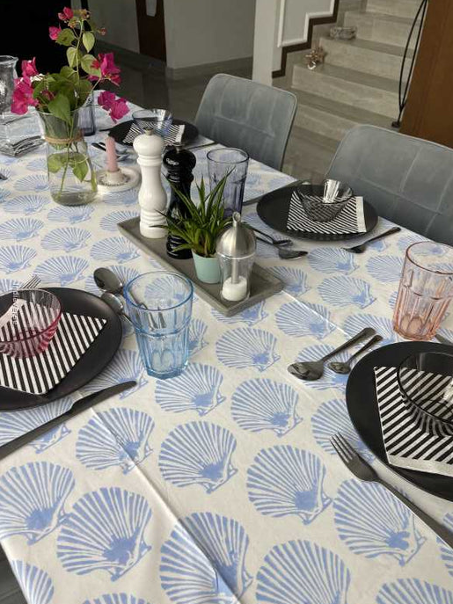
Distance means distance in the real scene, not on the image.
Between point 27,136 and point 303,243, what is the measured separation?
0.96 meters

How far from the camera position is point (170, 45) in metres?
4.66

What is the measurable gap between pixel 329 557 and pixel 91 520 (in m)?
0.26

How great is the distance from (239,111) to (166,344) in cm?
120

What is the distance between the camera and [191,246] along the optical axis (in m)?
0.89

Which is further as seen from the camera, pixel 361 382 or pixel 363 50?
pixel 363 50

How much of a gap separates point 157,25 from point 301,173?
2745 millimetres

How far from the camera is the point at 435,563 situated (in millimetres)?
536

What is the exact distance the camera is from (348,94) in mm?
3538

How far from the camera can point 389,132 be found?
133cm

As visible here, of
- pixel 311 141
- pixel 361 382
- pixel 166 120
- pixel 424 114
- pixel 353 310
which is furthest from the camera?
pixel 311 141

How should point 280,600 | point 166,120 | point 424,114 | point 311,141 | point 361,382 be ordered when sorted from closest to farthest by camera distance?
point 280,600 → point 361,382 → point 166,120 → point 424,114 → point 311,141

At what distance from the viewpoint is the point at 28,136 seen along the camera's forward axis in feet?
4.98

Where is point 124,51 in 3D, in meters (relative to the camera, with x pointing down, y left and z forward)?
(-2.66, 1.08, 5.39)

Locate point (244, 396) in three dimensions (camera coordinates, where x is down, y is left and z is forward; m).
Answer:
(0.13, -0.03, 0.72)

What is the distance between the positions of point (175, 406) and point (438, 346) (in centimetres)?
41

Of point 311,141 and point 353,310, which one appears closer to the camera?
point 353,310

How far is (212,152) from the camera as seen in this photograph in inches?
46.3

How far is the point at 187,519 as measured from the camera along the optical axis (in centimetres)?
57

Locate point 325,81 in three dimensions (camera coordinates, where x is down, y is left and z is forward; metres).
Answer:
(-1.58, -0.70, 3.63)

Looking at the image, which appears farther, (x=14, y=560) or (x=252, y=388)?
(x=252, y=388)

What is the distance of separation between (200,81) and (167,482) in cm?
476

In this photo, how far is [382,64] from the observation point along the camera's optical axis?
351 cm
